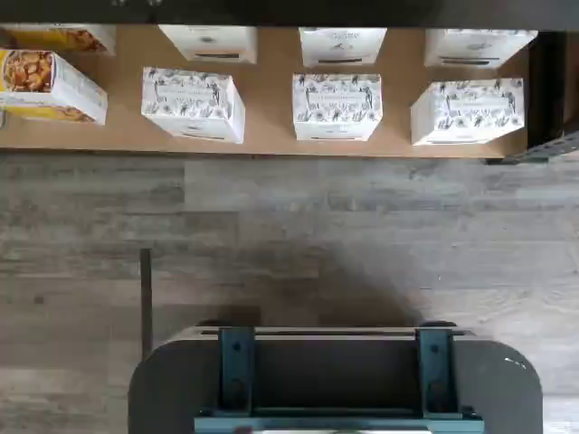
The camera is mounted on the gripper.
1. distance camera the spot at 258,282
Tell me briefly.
Close to 39.4 inches.
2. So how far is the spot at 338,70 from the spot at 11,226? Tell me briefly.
I get 25.9 inches.
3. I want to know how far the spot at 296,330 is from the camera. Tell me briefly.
Close to 28.8 inches.
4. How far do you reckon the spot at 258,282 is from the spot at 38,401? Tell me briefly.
Roughly 18.4 inches in a straight line.
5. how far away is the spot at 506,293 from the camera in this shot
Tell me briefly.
Maybe 38.8 inches.
